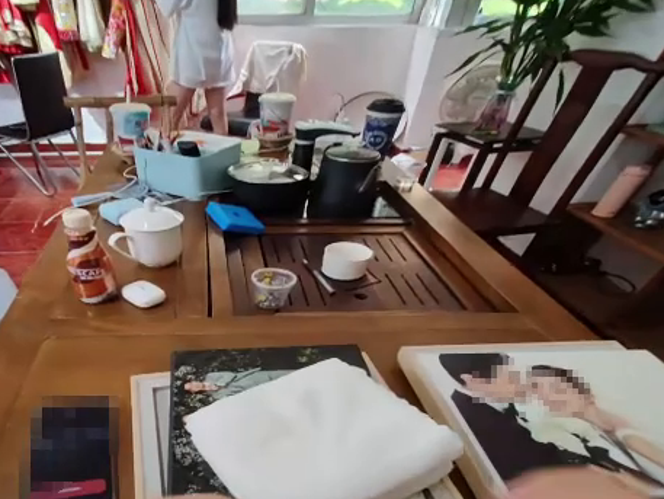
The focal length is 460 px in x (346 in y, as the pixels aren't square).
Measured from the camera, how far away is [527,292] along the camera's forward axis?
0.809 meters

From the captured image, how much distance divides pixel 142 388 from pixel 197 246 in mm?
443

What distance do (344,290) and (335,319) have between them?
0.535 ft

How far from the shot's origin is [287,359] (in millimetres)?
470

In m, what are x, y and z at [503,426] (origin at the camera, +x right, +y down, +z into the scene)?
(0.156, 0.214, 0.432)

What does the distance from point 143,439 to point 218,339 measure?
220mm

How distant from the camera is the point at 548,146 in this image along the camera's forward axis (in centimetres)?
190.0

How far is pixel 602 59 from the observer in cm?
177.8

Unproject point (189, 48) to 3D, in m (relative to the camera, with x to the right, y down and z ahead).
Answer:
(-0.759, -1.335, 2.658)

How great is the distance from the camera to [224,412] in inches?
13.53

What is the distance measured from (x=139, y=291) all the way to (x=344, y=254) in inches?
13.92

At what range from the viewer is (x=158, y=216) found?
0.688 meters

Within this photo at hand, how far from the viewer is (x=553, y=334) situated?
67.6 cm

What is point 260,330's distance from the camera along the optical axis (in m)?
0.593

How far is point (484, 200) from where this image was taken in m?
2.137

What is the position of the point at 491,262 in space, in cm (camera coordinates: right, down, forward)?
(26.5, 3.8, 90.0)

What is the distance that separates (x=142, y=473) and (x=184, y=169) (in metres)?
0.810
